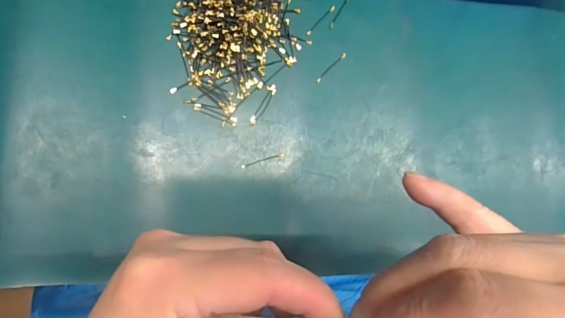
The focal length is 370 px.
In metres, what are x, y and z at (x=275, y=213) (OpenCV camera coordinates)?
(-0.004, 0.033, 0.228)

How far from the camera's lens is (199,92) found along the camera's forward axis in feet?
0.73

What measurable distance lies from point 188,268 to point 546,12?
309 mm

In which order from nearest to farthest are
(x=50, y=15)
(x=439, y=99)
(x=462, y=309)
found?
(x=462, y=309) → (x=50, y=15) → (x=439, y=99)

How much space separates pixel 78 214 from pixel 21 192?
0.108 feet

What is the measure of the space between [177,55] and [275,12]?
2.67 inches

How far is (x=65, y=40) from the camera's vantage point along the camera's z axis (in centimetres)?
21.0

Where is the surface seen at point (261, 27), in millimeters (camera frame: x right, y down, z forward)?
(-13, -83, 229)

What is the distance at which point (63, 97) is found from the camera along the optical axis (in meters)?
0.21

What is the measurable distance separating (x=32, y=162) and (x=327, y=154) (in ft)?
0.57

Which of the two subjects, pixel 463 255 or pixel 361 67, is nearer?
pixel 463 255

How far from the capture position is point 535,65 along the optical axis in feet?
0.89

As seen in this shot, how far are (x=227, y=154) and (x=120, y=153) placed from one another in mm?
63

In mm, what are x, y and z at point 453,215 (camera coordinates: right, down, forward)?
(64, 21, 142)

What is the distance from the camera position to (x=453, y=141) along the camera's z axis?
253 millimetres

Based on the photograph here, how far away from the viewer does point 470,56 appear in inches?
10.51

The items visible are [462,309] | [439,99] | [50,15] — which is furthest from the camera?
[439,99]

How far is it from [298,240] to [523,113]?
181mm

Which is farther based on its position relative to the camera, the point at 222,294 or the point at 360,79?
the point at 360,79

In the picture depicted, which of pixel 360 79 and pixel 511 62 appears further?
pixel 511 62

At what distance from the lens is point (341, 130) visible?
24.0cm

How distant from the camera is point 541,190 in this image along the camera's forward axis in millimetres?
264

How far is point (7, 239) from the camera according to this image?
0.20 metres
